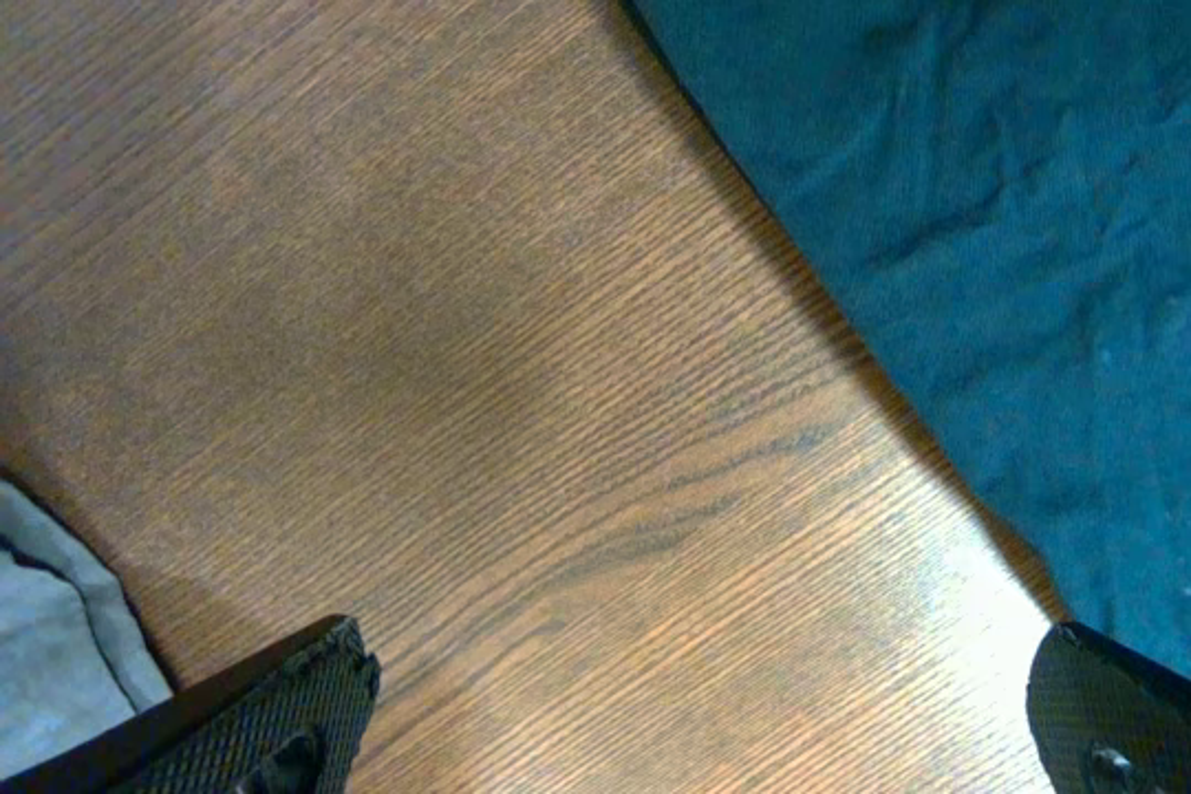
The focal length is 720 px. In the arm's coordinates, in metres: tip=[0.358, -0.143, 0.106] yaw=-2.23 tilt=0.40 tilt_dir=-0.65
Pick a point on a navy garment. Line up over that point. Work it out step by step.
Navy garment: at (1086, 186)
Going straight down, the gripper lands at: (701, 500)
Offset right in the picture ≈ 0.100 m
Offset up in the picture ≈ 0.088 m
Picture right, in the arm's axes = (cos(yaw), sin(yaw)) = (cos(-2.23), sin(-2.23)) = (-0.612, -0.790)
Picture up, in the arm's axes = (-sin(yaw), cos(yaw)) = (0.790, -0.612)
Move = offset right × picture right + offset up × picture up = 0.100 × (-0.612, -0.790) + 0.088 × (0.790, -0.612) = (0.008, -0.133) m
Goal = tip + move = (0.358, -0.143) + (0.008, -0.133) = (0.366, -0.276) m
Length of the move = √(0.008² + (-0.133)²) = 0.133 m
Lined up before the move (within 0.02 m)? 0.133 ≥ 0.02, so no
